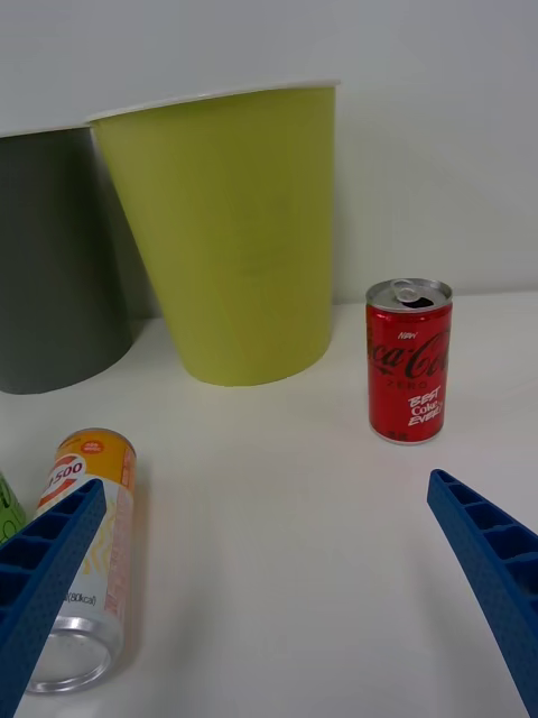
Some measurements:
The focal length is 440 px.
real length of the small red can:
11.1 centimetres
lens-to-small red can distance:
26.9 centimetres
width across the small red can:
4.9 centimetres
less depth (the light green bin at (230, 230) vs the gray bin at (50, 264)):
the light green bin
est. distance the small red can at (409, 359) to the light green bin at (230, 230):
15.8 centimetres
